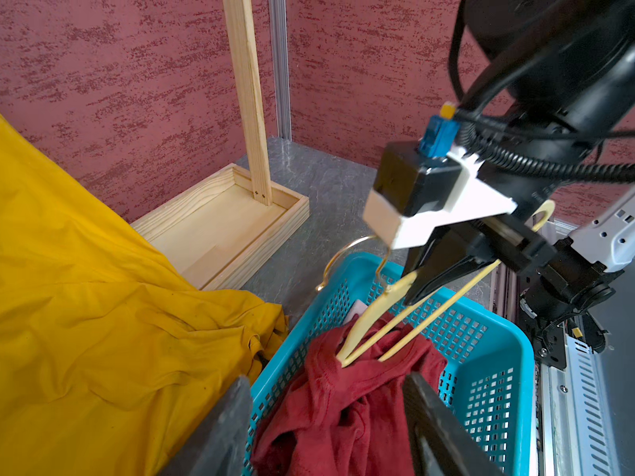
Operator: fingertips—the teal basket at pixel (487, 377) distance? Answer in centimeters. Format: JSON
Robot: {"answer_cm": 36.6}
